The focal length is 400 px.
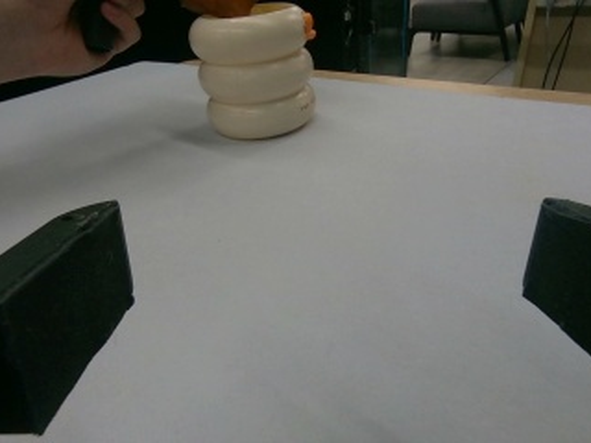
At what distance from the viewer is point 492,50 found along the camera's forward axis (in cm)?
316.9

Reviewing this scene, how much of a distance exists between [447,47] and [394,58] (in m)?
1.810

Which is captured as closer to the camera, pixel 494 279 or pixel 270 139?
pixel 494 279

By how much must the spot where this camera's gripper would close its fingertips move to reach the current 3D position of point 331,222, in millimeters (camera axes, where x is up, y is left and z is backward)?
(6, -12, -130)

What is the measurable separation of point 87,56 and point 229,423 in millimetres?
312

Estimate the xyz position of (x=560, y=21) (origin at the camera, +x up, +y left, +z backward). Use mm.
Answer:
(620, -820, -1224)

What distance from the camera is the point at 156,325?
0.188 metres

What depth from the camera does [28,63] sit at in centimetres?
29.8

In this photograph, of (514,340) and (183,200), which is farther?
(183,200)

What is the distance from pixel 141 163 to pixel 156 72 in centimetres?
35.2

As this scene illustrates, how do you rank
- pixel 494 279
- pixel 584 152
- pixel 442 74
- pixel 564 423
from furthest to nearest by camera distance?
pixel 442 74 → pixel 584 152 → pixel 494 279 → pixel 564 423

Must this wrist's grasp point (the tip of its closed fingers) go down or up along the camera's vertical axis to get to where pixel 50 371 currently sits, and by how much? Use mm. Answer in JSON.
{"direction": "down", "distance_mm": 18}

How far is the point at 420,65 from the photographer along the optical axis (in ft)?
9.962

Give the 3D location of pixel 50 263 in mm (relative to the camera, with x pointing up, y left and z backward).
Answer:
(-7, 40, -65)

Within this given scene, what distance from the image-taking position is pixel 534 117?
0.337m

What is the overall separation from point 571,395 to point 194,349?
0.144 m

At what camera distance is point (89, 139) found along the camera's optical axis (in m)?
0.409

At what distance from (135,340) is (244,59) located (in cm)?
23.0

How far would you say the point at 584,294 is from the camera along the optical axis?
0.247 feet

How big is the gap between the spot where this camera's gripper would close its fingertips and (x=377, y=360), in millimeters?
71

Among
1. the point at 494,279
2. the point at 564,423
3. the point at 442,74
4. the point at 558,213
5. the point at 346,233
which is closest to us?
the point at 558,213

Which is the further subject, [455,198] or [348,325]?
[455,198]

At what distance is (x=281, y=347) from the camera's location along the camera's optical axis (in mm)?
169

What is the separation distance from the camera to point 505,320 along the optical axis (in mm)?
167

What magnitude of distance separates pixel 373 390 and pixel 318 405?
21 millimetres

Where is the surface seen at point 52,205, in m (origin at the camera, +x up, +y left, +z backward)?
(0.012, 0.180, -0.297)

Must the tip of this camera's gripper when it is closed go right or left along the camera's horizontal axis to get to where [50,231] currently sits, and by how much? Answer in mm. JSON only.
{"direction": "left", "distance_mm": 55}
